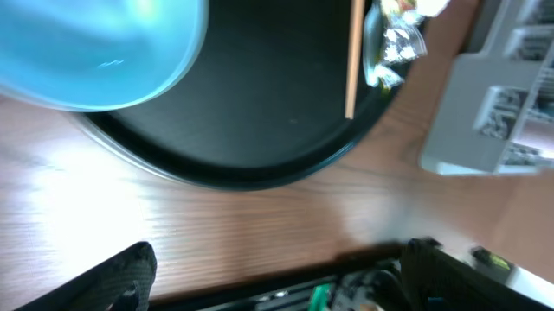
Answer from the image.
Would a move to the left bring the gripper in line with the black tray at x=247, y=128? yep
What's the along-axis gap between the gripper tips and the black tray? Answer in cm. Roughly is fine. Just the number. 17
